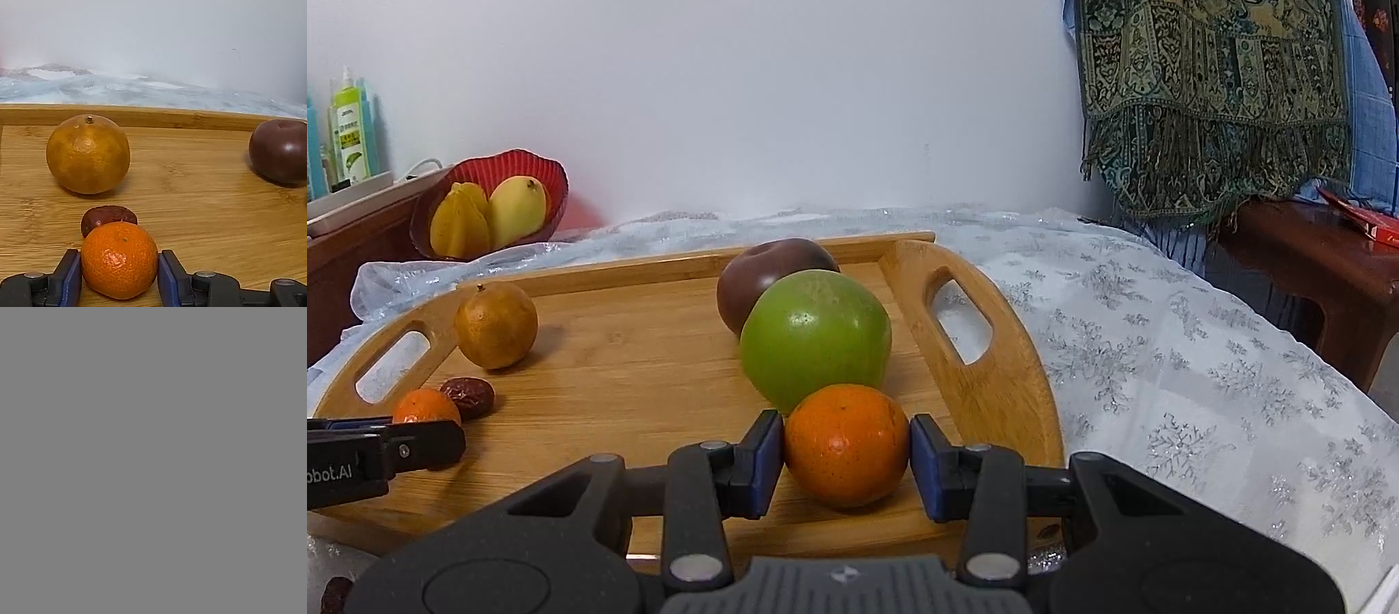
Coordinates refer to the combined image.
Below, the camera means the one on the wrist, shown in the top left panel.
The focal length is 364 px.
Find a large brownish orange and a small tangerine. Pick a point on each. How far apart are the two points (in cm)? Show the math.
Large brownish orange: pixel (88, 154), depth: about 21.1 cm
Small tangerine: pixel (119, 260), depth: about 14.5 cm
Offset across the image: about 5.0 cm
Depth offset = 21.1 - 14.5 = 6.6 cm
Distance = sqrt(offset across the image^2 + depth offset^2) = sqrt(5.0^2 + 6.6^2) = 8.3 cm
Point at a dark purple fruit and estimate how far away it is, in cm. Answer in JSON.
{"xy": [285, 152], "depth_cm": 26.6}
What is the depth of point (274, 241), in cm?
21.8
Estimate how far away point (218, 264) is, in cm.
19.4
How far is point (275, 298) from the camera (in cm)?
8.8
